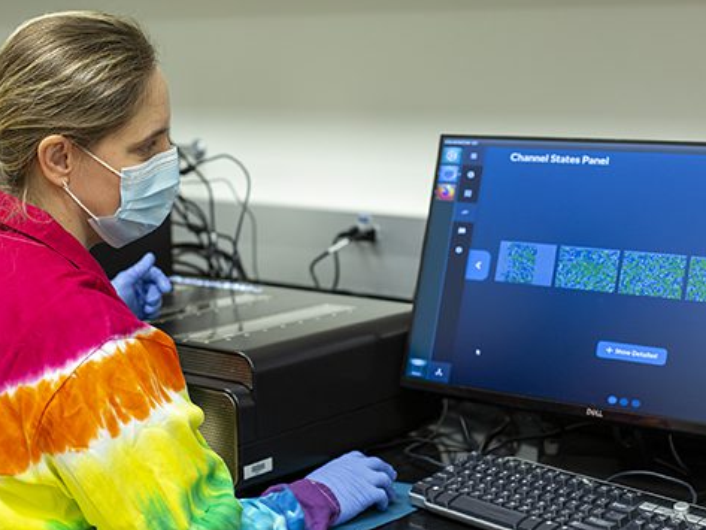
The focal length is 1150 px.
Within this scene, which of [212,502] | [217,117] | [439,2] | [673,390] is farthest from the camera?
[217,117]

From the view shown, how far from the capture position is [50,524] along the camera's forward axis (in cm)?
103

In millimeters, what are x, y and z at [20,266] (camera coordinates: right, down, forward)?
(-303, 1, 1053)

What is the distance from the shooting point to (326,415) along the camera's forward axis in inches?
54.2

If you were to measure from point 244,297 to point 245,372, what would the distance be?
35 cm

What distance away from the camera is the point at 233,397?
1.27 meters

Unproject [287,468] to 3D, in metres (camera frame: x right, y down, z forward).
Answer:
(-0.07, 0.23, 1.32)

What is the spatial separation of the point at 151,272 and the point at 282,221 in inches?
21.2

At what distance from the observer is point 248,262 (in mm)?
2128

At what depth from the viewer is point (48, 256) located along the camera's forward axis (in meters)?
1.07

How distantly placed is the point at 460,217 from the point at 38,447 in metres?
0.64

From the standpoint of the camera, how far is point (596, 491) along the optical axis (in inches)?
46.8

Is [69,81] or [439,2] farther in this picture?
[439,2]

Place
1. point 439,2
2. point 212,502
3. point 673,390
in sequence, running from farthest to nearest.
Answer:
1. point 439,2
2. point 673,390
3. point 212,502

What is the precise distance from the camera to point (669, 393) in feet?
4.20

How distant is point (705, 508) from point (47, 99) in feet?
2.50

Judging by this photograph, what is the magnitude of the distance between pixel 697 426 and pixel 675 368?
0.07 m

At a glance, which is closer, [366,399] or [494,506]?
[494,506]

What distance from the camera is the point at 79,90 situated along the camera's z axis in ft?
3.51

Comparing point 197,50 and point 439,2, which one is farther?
point 197,50

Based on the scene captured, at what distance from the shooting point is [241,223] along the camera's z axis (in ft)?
6.99

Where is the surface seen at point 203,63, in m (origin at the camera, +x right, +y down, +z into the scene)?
(-0.29, -0.39, 2.22)

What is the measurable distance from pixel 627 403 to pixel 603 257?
172 mm
